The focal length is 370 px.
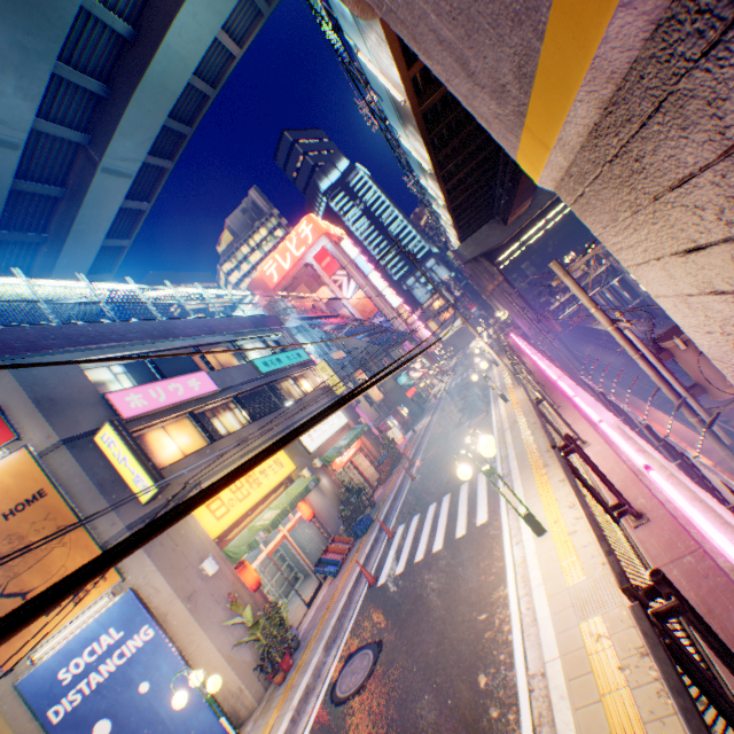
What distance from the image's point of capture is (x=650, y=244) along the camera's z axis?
111 inches

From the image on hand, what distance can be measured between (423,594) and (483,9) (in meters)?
10.1

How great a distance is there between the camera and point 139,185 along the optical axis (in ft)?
79.8

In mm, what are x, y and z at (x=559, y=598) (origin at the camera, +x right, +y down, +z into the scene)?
(2955, 3554, 5645)

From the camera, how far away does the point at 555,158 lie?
298cm

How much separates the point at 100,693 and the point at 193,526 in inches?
154

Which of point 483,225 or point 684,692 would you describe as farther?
point 483,225

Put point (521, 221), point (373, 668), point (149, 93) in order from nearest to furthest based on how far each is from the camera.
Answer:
point (373, 668) → point (149, 93) → point (521, 221)

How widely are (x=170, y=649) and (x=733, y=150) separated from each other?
12.8 meters

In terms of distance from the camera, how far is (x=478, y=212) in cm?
2600

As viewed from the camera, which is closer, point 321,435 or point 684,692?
point 684,692

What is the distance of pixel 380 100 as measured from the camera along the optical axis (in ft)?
39.7

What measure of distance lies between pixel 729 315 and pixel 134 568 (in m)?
12.5

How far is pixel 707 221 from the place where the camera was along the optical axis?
6.89ft

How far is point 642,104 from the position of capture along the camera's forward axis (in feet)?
6.09

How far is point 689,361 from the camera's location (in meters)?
7.64

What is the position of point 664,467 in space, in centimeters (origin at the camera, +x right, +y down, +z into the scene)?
(489, 165, 603)

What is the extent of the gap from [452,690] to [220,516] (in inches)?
355

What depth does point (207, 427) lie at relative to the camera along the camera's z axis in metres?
15.1

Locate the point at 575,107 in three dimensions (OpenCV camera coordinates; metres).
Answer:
(1.27, -1.59, 2.24)

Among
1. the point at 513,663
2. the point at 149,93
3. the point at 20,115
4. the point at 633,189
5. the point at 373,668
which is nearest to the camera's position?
the point at 633,189

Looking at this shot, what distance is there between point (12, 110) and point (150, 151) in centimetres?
816

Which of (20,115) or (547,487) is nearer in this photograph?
(547,487)
